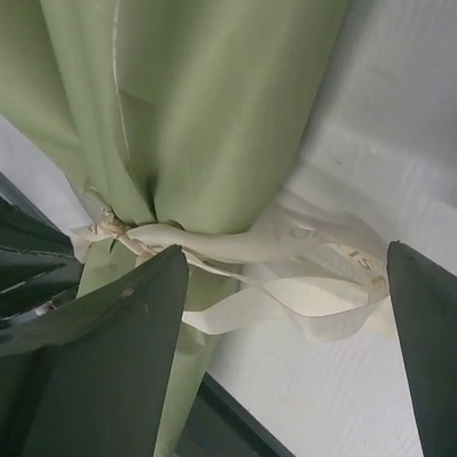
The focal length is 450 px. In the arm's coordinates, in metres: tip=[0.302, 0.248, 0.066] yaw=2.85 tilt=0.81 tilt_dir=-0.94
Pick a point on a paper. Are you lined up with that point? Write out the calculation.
Paper: pixel (199, 71)
Where the gripper would land if it went straight down: (367, 204)
Error right in the image ≈ -0.051 m
Error up in the image ≈ 0.054 m
Image right, in the arm's axes = (cos(yaw), sin(yaw)) = (cos(2.85), sin(2.85)) = (-0.958, 0.287)
Image up, in the arm's axes = (-sin(yaw), cos(yaw)) = (-0.287, -0.958)
Move = error right * image right + error up * image up = -0.051 * (-0.958, 0.287) + 0.054 * (-0.287, -0.958) = (0.033, -0.066) m
New position = tip + move = (0.302, 0.248) + (0.033, -0.066) = (0.335, 0.182) m
Distance to move = sqrt(0.033^2 + (-0.066)^2) = 0.074 m
Lined up (within 0.02 m)? 0.074 >= 0.02, so no
